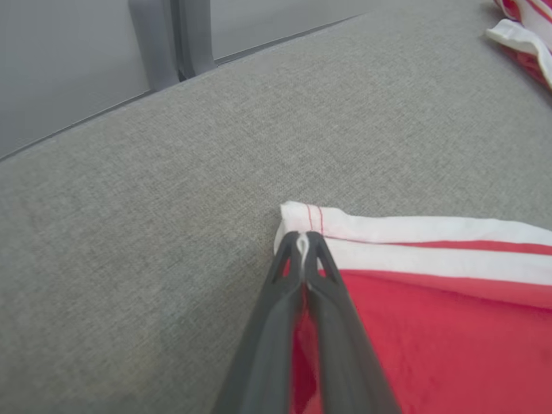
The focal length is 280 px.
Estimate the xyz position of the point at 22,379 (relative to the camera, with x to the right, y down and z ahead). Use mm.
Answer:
(-82, 56, 97)

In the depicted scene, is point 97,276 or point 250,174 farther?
point 250,174

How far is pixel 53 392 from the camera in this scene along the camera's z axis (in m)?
0.097

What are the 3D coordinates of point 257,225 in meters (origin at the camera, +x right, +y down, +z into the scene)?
(-0.008, 0.008, 0.127)

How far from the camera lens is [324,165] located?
14.5cm

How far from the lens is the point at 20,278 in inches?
4.28

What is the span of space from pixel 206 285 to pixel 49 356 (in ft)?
0.176

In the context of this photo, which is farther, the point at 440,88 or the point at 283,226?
the point at 440,88

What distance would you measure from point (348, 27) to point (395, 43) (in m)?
0.038

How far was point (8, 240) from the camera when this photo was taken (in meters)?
0.114

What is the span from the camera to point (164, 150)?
0.137 metres

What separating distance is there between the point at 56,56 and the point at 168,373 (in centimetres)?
38.1

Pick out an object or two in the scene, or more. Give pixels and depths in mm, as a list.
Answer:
- grey post [172,35]: 403 mm

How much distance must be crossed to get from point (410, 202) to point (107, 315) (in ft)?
0.464

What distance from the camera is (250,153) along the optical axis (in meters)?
0.142

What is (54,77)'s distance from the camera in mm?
349

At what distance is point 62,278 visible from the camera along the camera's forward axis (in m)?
0.110

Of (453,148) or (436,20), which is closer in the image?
(453,148)
